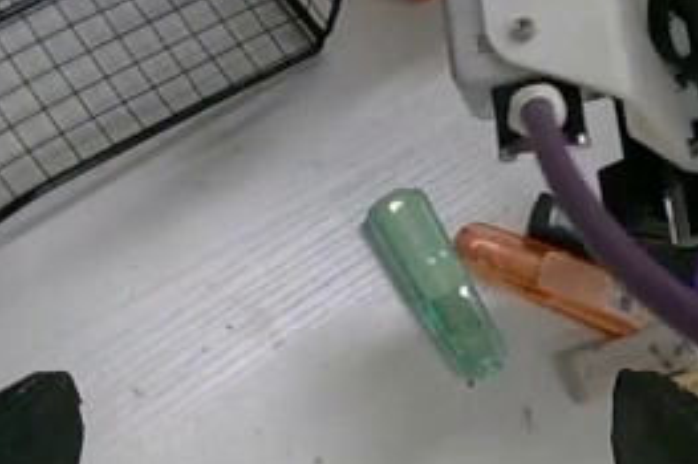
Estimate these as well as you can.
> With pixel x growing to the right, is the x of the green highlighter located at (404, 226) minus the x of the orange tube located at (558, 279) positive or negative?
negative
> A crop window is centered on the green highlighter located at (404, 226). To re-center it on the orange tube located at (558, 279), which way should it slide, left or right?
right
